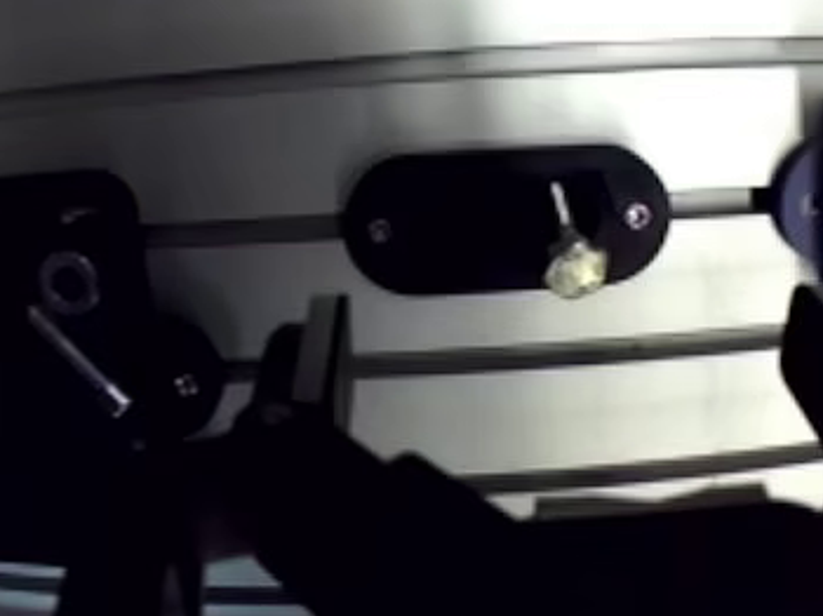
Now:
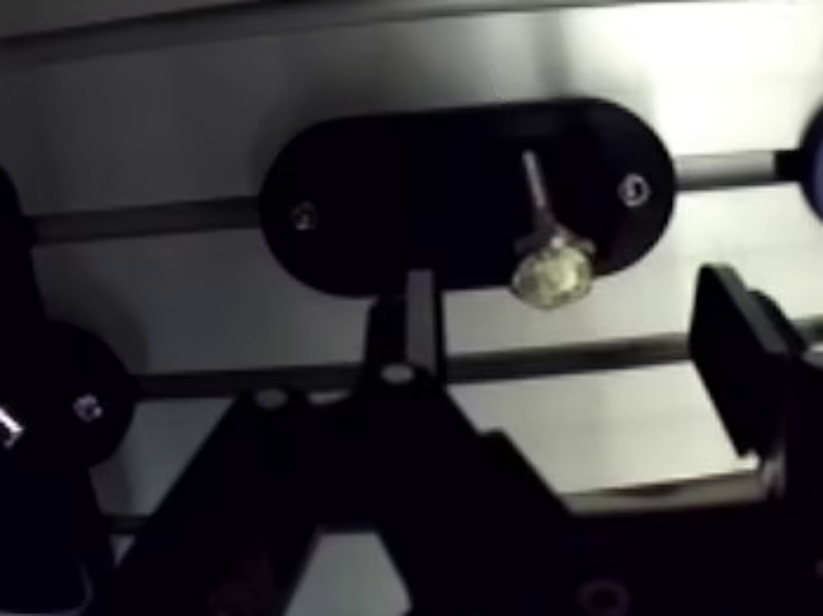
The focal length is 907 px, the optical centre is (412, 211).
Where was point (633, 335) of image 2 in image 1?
[635, 333]
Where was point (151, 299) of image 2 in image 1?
[245, 296]
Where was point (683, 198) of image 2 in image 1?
[676, 224]
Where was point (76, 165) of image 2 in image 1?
[189, 184]
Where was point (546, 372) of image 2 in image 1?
[564, 364]
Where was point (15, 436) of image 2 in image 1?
[123, 407]
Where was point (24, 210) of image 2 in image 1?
[142, 219]
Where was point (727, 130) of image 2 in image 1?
[714, 171]
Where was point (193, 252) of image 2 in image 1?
[284, 258]
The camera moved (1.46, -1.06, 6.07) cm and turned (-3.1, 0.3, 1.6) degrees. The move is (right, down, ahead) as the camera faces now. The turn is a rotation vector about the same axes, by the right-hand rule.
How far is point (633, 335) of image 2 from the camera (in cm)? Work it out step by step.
Match in image 1: (635, 333)
Lens distortion: small
Corrected for the turn = (635, 333) rotated by (3.1, -0.3, -1.6) degrees = (631, 277)
Parallax in y = 277 - 335 = -58 px
Pixels from centre = 277 - 211 = 66 px
Depth = (focal length * move down - pixels from centre * move ahead) / parallax = (907 * (-1.06) - 66 * 6.07) / (-58) = (-961.42 - 400.62) / (-58) = -1362.04 / (-58) = 23.5 cm
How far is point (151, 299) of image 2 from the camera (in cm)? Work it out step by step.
Match in image 1: (245, 296)
Lens distortion: too large to triangulate
Depth by eye ~ 24.1 cm
